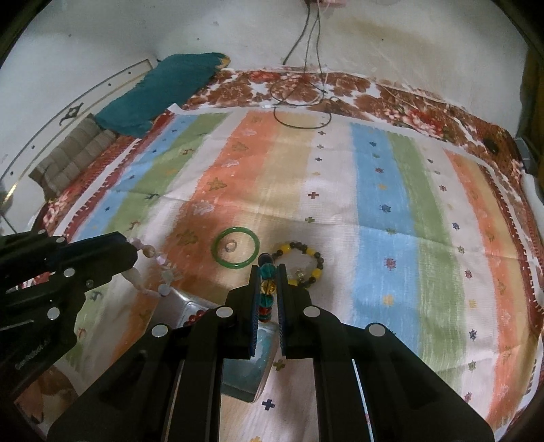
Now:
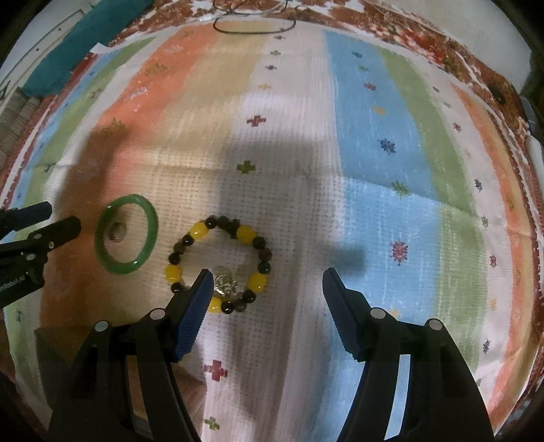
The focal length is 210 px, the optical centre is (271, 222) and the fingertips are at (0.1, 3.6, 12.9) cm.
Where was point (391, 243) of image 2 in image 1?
[385, 258]
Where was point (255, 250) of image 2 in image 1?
[315, 259]
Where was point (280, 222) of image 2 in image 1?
[327, 247]
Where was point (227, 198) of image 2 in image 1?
[300, 234]
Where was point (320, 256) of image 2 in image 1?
[347, 263]
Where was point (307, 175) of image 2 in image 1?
[340, 224]
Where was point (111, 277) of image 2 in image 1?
[228, 270]
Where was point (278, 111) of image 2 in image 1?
[324, 189]
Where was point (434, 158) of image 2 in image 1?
[417, 212]
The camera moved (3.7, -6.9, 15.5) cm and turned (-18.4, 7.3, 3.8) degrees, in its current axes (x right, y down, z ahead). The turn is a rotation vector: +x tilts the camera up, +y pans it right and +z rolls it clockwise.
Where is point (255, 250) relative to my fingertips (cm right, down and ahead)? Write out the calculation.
In image 1: (315, 259)
Lens distortion: small
Corrected for the turn = (315, 259) rotated by (18.4, -7.3, -3.8) degrees = (287, 189)
Parallax in y = 189 - 250 = -61 px
Pixels from centre = 189 - 222 = -33 px
Depth = (focal length * move down - pixels from centre * move ahead) / parallax = (210 * (-6.9) - (-33) * 15.5) / (-61) = (-1449 - (-511.5)) / (-61) = -937.5 / (-61) = 15.4 cm
Right of the camera = (x - centre x) * depth / focal length = (255 - 271) * 15.4 / 210 = -1.2 cm
Down from the camera = (y - centre y) * depth / focal length = (250 - 222) * 15.4 / 210 = 2.1 cm
From the fingertips = (right, down, depth) - fingertips = (-1.2, 2.1, 15.4) - (0.1, 3.6, 12.9) = (-1.3, -1.5, 2.5) cm
Would the fingertips close on that exact spot? no
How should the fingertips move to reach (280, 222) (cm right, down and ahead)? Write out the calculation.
In image 1: (327, 247)
Lens distortion: small
Corrected for the turn = (327, 247) rotated by (18.4, -7.3, -3.8) degrees = (299, 176)
Parallax in y = 176 - 222 = -46 px
Pixels from centre = 176 - 222 = -46 px
Depth = (focal length * move down - pixels from centre * move ahead) / parallax = (210 * (-6.9) - (-46) * 15.5) / (-46) = (-1449 - (-713)) / (-46) = -736 / (-46) = 16.0 cm
Right of the camera = (x - centre x) * depth / focal length = (280 - 271) * 16.0 / 210 = 0.7 cm
Down from the camera = (y - centre y) * depth / focal length = (222 - 222) * 16.0 / 210 = 0.0 cm
From the fingertips = (right, down, depth) - fingertips = (0.7, 0.0, 16.0) - (0.1, 3.6, 12.9) = (0.6, -3.6, 3.1) cm
Would the fingertips close on that exact spot? no
